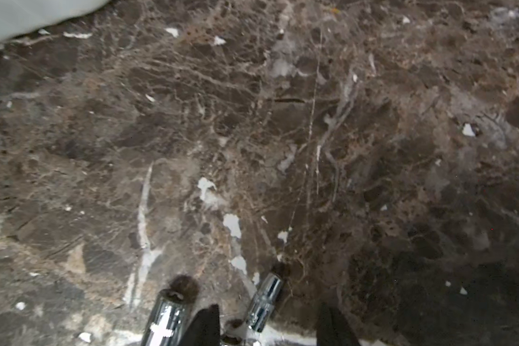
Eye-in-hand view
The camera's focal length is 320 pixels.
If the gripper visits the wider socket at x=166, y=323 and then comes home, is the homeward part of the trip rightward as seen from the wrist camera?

Yes.

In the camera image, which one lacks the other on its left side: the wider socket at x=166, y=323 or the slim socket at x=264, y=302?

The wider socket.

